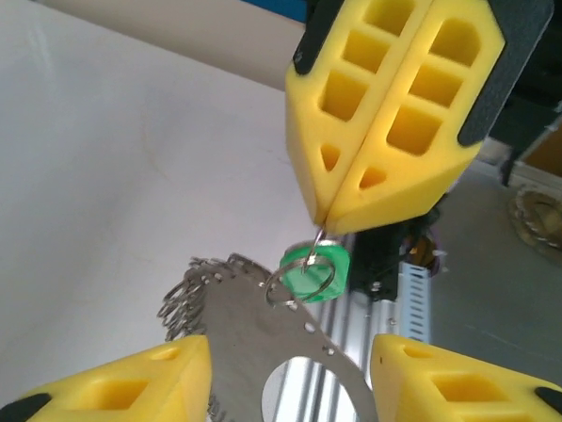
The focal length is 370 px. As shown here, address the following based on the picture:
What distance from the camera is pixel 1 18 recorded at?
26.70 inches

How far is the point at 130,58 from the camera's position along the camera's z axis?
692 millimetres

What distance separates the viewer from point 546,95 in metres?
0.121

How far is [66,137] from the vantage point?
1.779 ft

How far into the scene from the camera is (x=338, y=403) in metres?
0.402

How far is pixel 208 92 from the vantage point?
26.91 inches

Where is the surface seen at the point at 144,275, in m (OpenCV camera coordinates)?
(-0.163, 0.077, 0.441)

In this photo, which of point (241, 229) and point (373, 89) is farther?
point (241, 229)

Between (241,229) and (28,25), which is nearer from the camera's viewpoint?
(241,229)

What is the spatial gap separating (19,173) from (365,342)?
49.8cm

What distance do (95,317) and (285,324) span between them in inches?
14.08

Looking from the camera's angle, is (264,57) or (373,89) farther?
(264,57)

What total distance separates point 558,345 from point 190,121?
2.147 feet

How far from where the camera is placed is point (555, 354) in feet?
1.656

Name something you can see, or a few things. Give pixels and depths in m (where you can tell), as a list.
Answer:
- table (95,160): 0.529 m
- keyring (313,271)

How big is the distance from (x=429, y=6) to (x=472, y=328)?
517mm

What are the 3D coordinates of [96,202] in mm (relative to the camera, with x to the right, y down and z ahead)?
(-243, -10, 487)

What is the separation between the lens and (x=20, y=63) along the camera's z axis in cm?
61.6
